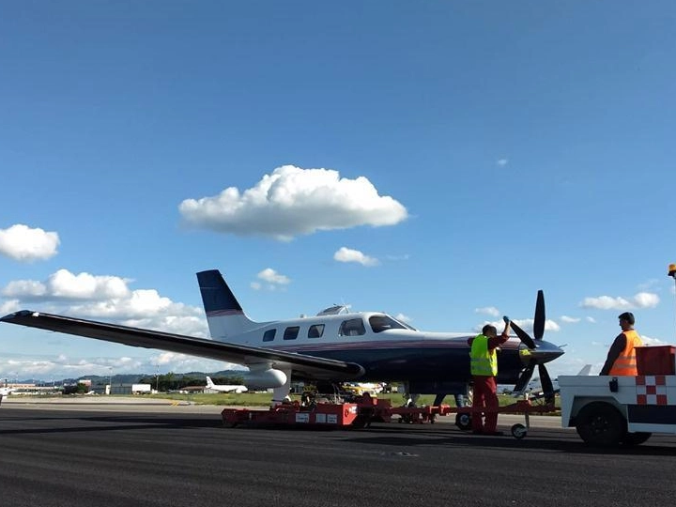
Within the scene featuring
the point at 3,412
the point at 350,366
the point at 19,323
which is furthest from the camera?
the point at 3,412

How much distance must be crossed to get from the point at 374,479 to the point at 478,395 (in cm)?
626

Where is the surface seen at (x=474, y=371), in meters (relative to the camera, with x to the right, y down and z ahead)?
(2.56, 2.21, 12.55)

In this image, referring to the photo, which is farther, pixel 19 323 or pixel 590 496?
pixel 19 323

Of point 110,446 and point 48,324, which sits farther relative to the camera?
point 48,324

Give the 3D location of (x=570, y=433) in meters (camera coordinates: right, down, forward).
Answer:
(4.56, 3.53, 13.13)

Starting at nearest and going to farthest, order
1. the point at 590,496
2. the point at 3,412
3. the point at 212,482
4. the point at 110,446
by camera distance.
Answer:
the point at 590,496
the point at 212,482
the point at 110,446
the point at 3,412

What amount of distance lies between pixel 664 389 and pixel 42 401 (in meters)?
49.6

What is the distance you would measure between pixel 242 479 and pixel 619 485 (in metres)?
3.63

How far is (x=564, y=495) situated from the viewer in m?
5.64

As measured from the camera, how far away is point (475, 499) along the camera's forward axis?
5.49 meters

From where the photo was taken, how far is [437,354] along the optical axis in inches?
626

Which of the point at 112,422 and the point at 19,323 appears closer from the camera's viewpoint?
the point at 19,323

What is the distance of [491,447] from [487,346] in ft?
9.81

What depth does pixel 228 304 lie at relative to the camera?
2334cm

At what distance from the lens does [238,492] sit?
6.12 metres

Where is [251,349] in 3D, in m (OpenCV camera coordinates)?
(-2.15, 2.39, 16.69)

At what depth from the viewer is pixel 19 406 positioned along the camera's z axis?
123 feet

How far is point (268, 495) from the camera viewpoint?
5.93 metres

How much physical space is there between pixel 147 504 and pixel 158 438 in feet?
22.3

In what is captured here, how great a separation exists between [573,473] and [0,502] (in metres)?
5.42

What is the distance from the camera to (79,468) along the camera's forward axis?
26.1 ft

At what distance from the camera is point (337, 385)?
19.9m
